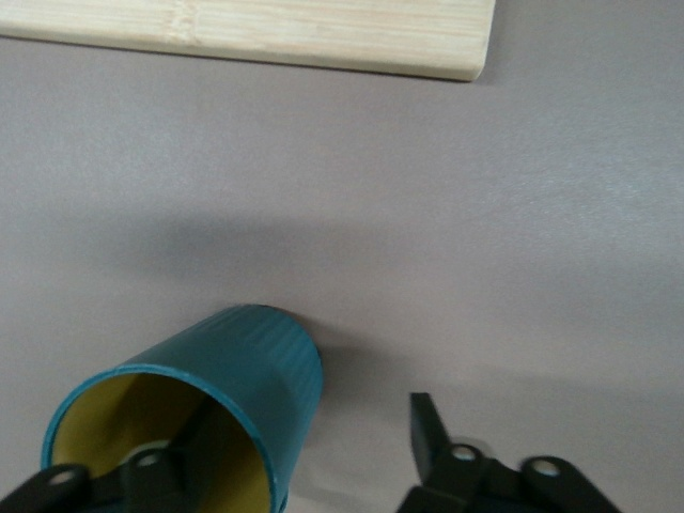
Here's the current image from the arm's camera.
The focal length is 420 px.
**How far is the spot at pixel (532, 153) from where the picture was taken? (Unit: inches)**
7.5 in.

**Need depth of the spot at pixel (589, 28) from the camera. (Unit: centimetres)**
Looks like 18.2 cm.

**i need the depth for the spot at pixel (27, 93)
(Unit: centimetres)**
It's about 21.9 cm away.

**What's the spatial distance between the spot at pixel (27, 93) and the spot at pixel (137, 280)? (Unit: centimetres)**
Around 11.6 cm, point to point.

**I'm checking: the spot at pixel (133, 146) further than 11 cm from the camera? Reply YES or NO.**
YES

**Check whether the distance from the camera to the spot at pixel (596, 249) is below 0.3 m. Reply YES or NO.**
YES

